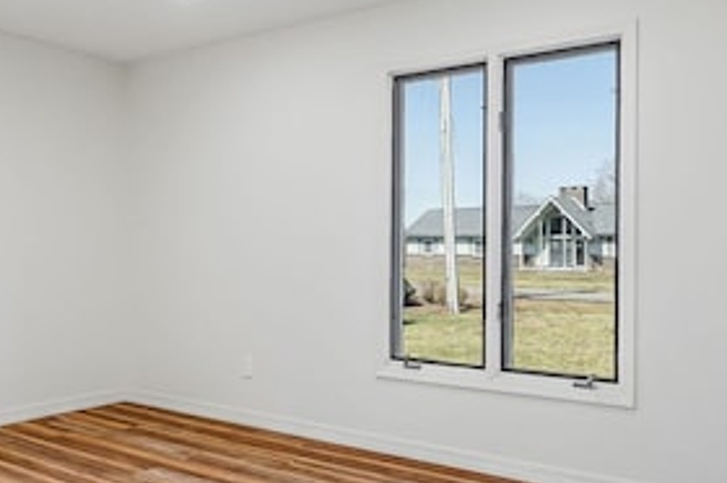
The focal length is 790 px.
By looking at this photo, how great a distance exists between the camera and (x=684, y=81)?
3602mm

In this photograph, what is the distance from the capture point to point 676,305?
361 cm

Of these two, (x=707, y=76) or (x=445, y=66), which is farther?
(x=445, y=66)

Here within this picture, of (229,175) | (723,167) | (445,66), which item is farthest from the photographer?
(229,175)

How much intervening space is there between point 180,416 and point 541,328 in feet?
8.38

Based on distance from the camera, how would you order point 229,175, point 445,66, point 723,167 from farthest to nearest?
point 229,175, point 445,66, point 723,167

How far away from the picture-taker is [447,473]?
160 inches

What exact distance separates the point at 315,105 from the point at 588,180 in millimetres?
1693

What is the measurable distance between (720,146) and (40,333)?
4163 millimetres

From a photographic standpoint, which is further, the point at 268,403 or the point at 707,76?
the point at 268,403

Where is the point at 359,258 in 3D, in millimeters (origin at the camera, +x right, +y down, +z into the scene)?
(-39, 100, 4593)

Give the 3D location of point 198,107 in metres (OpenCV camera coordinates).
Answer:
(-1.15, -0.92, 5.35)

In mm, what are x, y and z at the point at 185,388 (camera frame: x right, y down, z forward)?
(-1258, 1028, 5397)

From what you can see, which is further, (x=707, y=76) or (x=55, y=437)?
(x=55, y=437)

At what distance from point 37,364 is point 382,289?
8.01 ft

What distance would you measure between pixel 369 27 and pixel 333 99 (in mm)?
466

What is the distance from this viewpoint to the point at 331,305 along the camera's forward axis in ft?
15.4

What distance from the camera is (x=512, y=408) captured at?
4038 mm

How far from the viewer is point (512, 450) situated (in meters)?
4.02

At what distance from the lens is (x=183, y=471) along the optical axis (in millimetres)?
3996

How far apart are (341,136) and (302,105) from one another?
368 millimetres

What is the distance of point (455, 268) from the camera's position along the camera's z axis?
4.39 metres

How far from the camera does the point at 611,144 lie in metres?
3.89
